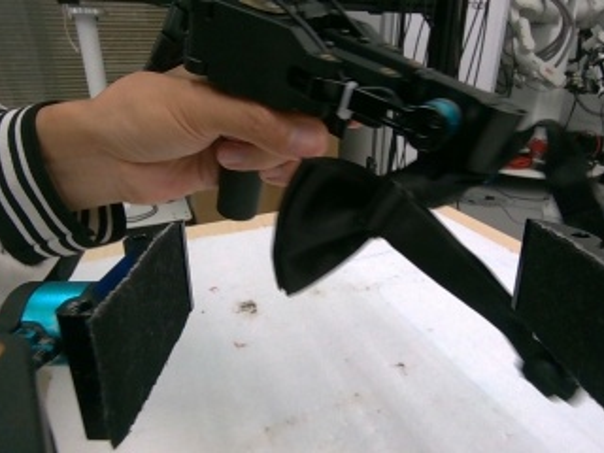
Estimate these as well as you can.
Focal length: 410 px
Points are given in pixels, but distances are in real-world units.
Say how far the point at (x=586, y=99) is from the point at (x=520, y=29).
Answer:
~1.1 m
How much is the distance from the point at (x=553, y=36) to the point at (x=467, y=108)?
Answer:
~3.0 m
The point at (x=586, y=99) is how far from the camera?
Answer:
~3.0 m
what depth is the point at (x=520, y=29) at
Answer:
~2.4 m
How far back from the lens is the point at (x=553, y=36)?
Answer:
~2.5 m
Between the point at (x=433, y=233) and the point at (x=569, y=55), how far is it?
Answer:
~3.1 m
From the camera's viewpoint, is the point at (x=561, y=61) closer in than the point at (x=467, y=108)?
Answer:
nope
